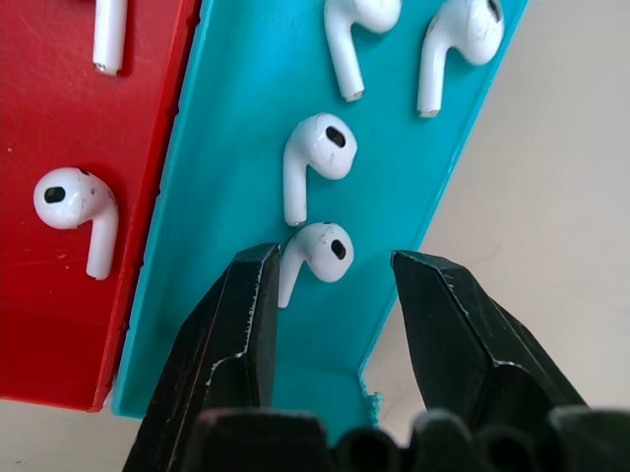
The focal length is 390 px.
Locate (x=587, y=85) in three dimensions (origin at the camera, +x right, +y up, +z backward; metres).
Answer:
(0.074, 0.040, -0.103)

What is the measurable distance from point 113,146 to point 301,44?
0.175ft

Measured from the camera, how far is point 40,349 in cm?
10.4

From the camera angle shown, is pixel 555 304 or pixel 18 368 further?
pixel 555 304

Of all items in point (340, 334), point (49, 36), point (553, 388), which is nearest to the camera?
point (553, 388)

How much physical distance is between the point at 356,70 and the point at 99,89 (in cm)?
6.3

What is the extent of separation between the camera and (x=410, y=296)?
0.09 metres

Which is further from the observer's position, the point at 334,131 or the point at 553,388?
the point at 334,131

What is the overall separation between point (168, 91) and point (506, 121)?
3.38 inches

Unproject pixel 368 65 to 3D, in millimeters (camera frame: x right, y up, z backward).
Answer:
(15, 43, -97)

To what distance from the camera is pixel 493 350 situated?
0.06 metres

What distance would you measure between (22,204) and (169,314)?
4.8 centimetres

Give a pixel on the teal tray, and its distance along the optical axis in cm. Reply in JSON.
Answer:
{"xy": [412, 187], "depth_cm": 10.7}

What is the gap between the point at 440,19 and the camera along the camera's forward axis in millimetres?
90

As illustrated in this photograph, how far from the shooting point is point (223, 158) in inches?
3.91

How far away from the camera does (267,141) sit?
100 mm

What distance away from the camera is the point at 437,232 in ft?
0.37

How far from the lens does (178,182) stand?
88 mm
